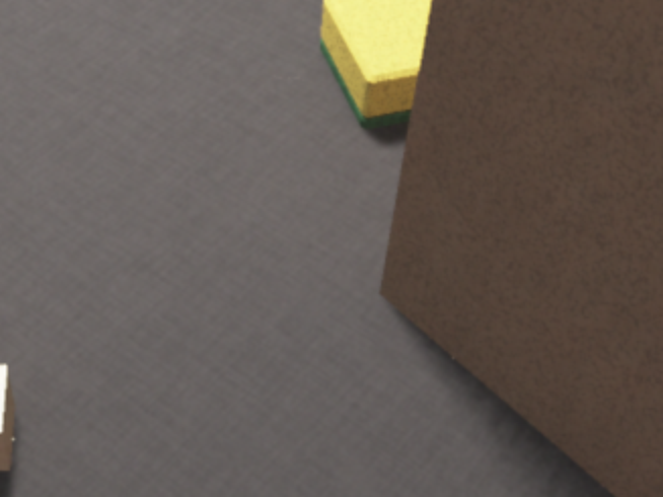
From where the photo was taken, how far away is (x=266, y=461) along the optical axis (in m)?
0.409

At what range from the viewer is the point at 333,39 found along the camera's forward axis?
0.536 m

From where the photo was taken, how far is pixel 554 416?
0.416m

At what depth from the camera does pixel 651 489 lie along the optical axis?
39.6 cm

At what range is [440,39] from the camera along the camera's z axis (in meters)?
0.368

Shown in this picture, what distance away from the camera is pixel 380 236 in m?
0.483

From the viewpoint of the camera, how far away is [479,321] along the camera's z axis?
0.423 meters

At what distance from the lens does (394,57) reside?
1.679ft
